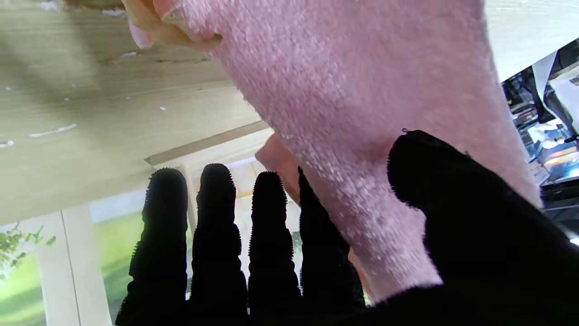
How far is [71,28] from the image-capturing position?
0.477ft

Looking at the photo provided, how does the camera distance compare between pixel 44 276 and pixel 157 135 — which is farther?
pixel 44 276

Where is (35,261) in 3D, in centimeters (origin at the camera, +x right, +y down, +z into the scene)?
(-40.7, 16.1, 40.3)

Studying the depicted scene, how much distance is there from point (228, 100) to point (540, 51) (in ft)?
2.60

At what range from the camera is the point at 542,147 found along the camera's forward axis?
3425 mm

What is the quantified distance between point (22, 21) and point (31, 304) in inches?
18.21

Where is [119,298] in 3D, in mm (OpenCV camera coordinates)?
(-269, 225, 412)

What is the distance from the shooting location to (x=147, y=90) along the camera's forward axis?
0.22m

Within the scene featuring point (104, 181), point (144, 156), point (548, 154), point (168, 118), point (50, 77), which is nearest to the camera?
point (50, 77)

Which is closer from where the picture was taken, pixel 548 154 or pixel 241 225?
pixel 241 225

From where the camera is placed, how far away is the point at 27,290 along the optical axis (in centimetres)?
38.5

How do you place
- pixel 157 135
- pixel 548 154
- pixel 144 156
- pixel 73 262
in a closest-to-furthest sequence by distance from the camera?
pixel 157 135 < pixel 144 156 < pixel 73 262 < pixel 548 154

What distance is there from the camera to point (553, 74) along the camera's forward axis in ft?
3.32

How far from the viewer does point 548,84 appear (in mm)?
1042

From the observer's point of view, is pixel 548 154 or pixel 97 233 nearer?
pixel 97 233

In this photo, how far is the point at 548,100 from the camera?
42.33 inches

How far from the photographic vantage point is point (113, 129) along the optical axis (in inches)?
10.09

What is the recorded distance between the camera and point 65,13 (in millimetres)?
136

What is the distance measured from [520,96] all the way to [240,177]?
3883 millimetres

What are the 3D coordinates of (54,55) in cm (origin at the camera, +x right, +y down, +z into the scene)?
(-14.6, -7.1, 15.7)

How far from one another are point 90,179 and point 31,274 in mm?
211
